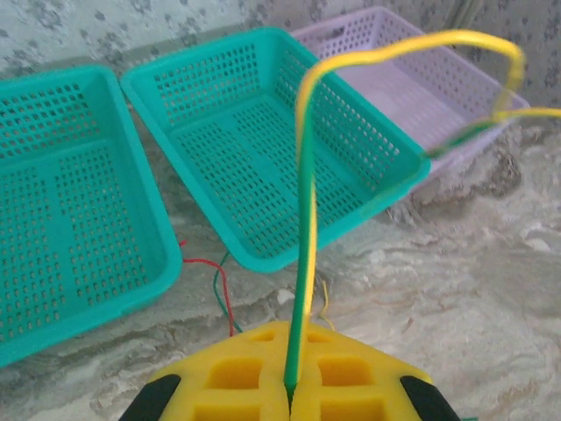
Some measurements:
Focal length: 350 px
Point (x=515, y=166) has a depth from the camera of 556 millimetres.
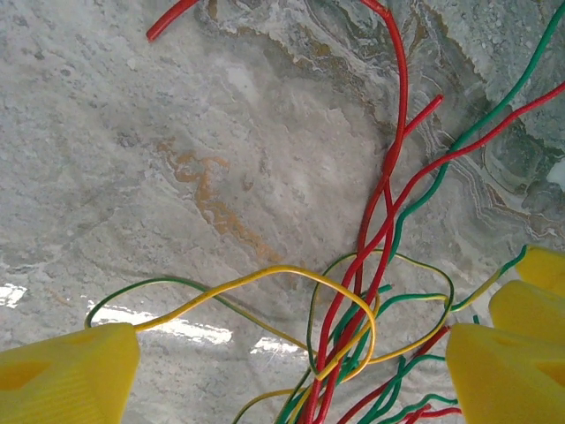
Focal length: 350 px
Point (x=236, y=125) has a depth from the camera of 137 millimetres.
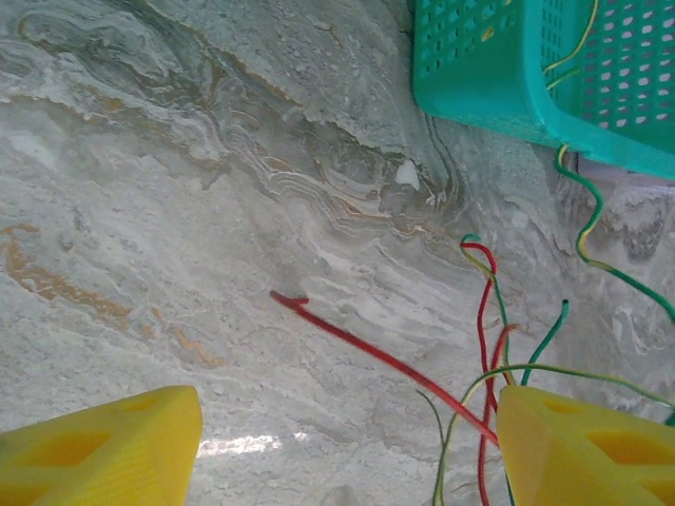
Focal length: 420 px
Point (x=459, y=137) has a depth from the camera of 302 millimetres.
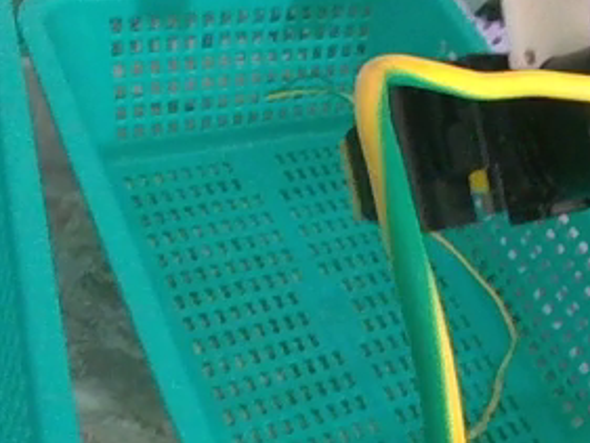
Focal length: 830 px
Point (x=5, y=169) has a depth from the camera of 386 millimetres.
